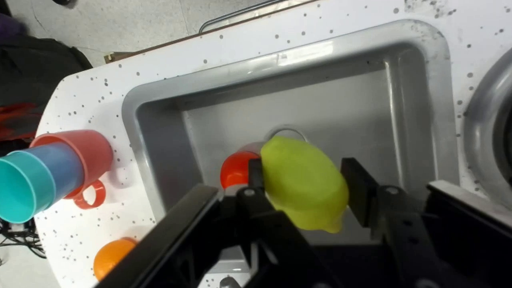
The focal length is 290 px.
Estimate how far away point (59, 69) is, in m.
0.826
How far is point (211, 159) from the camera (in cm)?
32.9
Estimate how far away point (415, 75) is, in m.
0.206
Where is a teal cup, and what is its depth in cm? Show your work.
Pixel: (24, 184)
Opposite edges: (27, 155), (27, 220)
Apparent size = 220 - 155 = 65 px
Real size ≈ 4.7 cm
Distance = focal length * real size / apparent size = 290 * 4.7 / 65 = 21.0 cm
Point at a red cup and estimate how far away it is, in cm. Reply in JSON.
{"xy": [89, 152], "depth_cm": 25.0}
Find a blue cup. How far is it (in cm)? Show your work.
Pixel: (64, 166)
Opposite edges: (37, 146), (74, 189)
Apparent size = sqrt((74 - 37)^2 + (189 - 146)^2) = 57 px
Real size ≈ 4.2 cm
Distance = focal length * real size / apparent size = 290 * 4.2 / 57 = 21.4 cm
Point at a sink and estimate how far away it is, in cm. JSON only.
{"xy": [192, 84], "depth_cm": 23.5}
